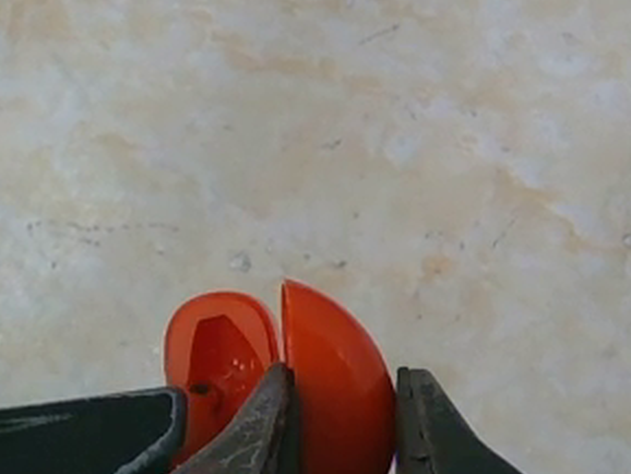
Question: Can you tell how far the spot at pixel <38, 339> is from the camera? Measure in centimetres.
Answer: 38.3 centimetres

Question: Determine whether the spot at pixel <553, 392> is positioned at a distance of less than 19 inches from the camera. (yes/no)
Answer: yes

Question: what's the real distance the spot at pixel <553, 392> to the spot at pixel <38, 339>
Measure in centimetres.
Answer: 22.4 centimetres

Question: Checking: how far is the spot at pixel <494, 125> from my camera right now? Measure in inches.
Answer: 14.8 inches

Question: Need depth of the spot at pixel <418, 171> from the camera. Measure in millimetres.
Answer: 376 millimetres

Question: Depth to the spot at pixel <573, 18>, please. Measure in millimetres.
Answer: 380 millimetres

